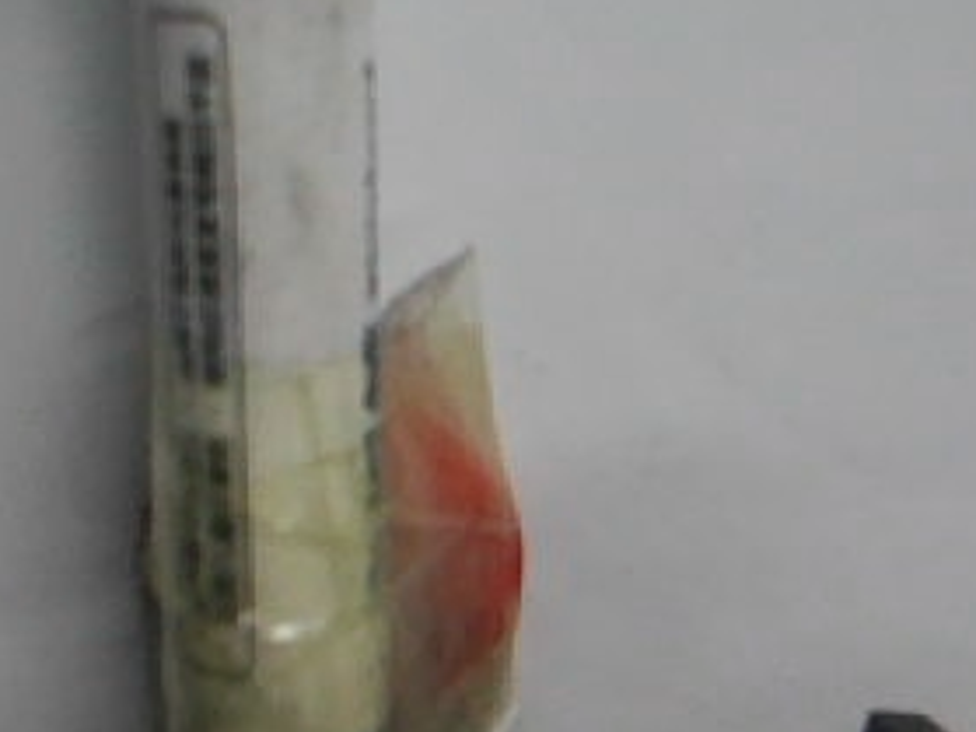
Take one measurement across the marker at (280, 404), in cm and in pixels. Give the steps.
Physical span ≈ 1.5 cm
Edge pixels: (153, 408), (373, 402)
Span in the image = √((373 - 153)² + (408 - 402)²) = 220 px
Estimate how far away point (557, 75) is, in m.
0.130
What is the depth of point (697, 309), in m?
0.137
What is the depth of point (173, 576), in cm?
11.8
